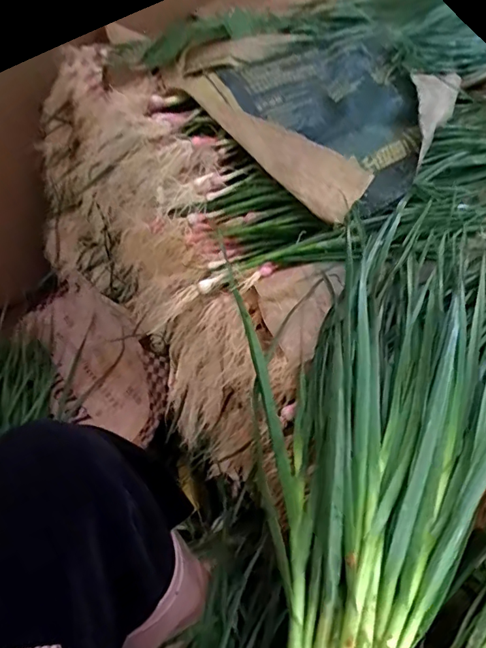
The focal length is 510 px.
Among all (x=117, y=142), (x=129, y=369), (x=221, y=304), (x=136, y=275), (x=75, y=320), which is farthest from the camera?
(x=75, y=320)

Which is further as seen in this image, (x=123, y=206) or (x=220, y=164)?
(x=123, y=206)

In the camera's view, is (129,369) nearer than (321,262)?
No

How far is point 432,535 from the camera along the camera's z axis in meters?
0.353

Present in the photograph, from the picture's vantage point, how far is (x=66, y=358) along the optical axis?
97.2cm

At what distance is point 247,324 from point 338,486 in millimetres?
229

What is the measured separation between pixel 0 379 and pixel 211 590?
20.75 inches

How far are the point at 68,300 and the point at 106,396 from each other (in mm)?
301

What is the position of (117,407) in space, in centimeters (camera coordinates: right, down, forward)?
(-21.7, 14.5, 88.0)

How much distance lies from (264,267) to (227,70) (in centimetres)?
29.3

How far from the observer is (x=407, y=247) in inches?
24.92

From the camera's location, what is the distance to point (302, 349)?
0.575 m

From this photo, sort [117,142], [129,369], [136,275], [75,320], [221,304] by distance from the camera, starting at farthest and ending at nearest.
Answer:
1. [75,320]
2. [129,369]
3. [136,275]
4. [117,142]
5. [221,304]

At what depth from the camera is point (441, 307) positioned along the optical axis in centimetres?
55.2

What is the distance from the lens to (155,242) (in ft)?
2.243

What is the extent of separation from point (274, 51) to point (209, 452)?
1.991 ft

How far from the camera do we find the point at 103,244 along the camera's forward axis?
954mm

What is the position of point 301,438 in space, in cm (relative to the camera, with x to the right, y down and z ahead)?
(5.3, 10.4, 46.1)

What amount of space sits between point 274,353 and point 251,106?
0.338 m

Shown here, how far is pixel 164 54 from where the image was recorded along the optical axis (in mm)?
752

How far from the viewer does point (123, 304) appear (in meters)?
0.972

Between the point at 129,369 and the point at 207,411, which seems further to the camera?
the point at 129,369

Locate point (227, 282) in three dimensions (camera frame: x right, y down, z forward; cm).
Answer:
(-1.9, -5.1, 62.1)
